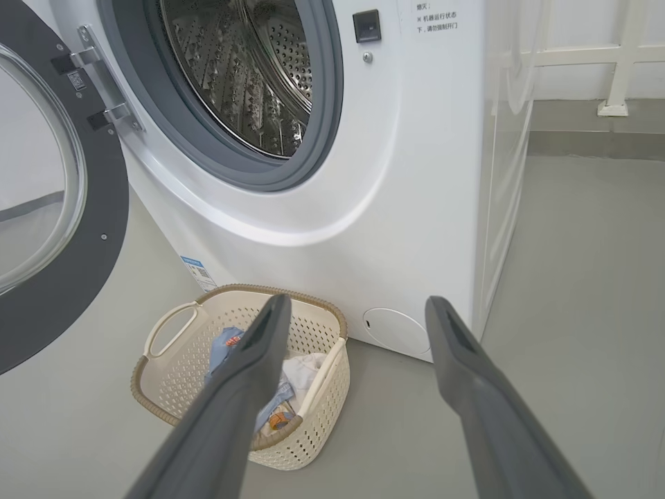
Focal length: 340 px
What's the z-distance of pixel column 224, row 111 from the camera?
a: 52.4 centimetres
b: 112.1 centimetres
a
camera to pixel column 601, row 171 distance pls
a: 8.4 centimetres
b: 80.2 centimetres
c: 37.8 centimetres
d: 17.8 centimetres
b
What's the length of the vector from pixel column 224, row 111 to pixel column 113, row 322?
a: 27.0 centimetres
b: 56.3 centimetres
b
what depth is pixel column 630, row 190 at
a: 45.0 centimetres
b: 72.2 centimetres
b
the depth at pixel column 638, row 450?
a: 10.7 centimetres
b: 5.8 centimetres
c: 36.7 centimetres
d: 19.8 centimetres
c
How much distance separates the camera from pixel column 422, row 118?
a: 59.7 centimetres
b: 27.3 centimetres
c: 130.6 centimetres
d: 12.4 centimetres
b
